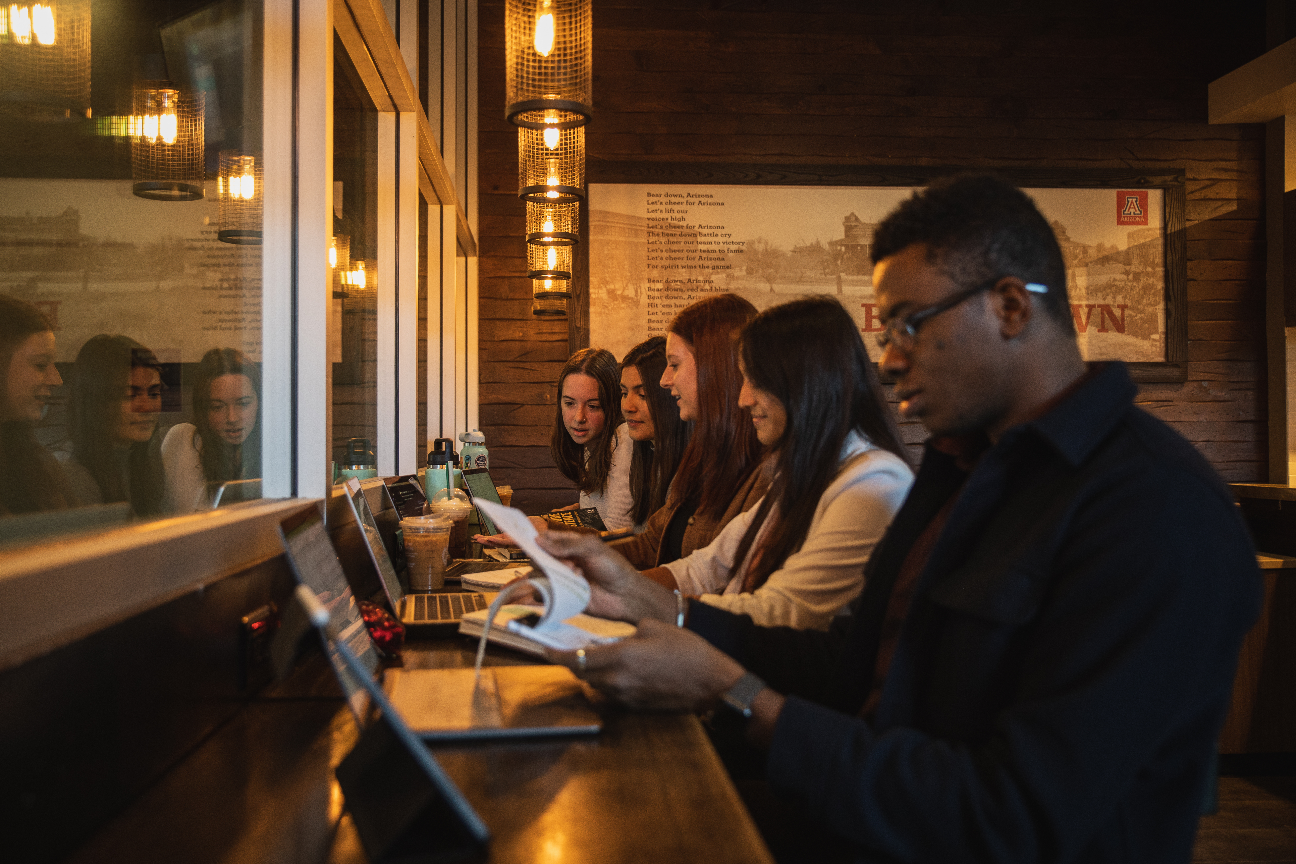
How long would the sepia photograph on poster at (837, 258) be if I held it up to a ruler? 188.4 cm.
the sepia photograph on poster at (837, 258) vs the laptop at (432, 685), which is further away The sepia photograph on poster.
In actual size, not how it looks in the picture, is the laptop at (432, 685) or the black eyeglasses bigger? The laptop.
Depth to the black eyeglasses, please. 113.7 cm.
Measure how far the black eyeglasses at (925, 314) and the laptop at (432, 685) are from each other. 60.3 cm.
